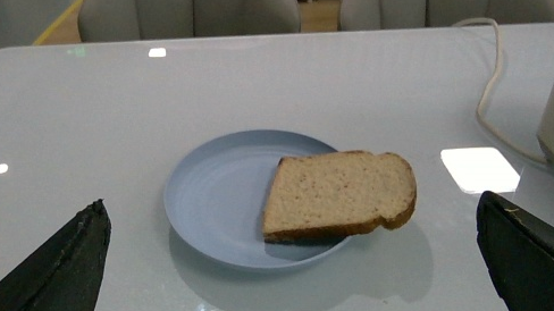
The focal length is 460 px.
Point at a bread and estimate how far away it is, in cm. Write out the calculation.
Location: (337, 194)
Opposite edges: (266, 201), (416, 187)
Size in the image = √((416 - 266)² + (201 - 187)²) = 151 px
Actual size ≈ 13.7 cm
Distance = focal length · actual size / size in the image = 460 · 13.7 / 151 = 41.7 cm
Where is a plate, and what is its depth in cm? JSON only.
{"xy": [217, 188], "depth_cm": 48.0}
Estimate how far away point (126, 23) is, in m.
1.00
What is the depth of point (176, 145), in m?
0.56
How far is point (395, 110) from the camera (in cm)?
60.9
